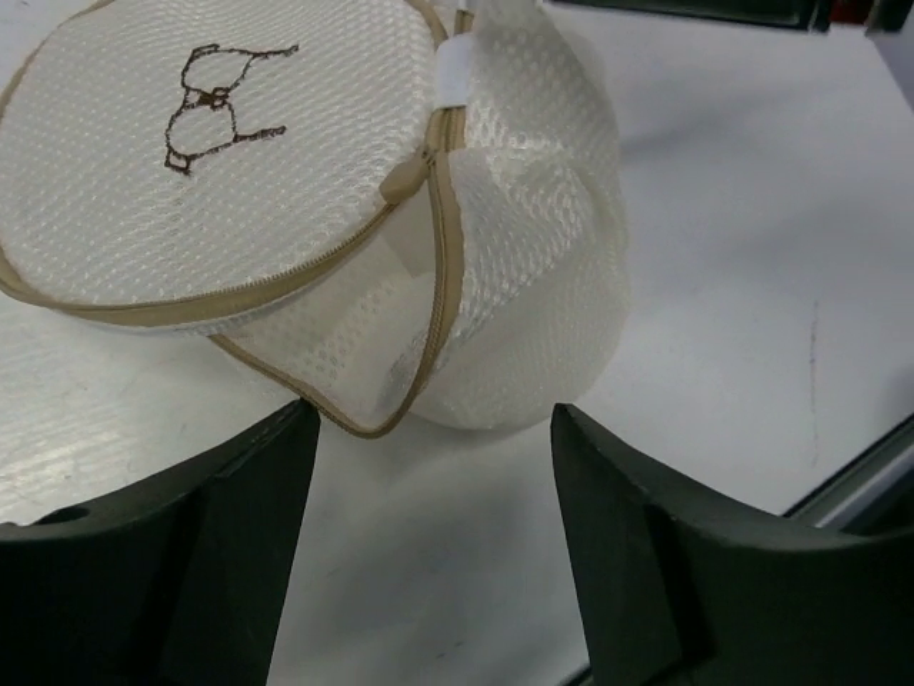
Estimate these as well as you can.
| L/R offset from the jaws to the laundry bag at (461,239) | 0.7cm right |
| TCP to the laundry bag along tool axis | 3.7cm |
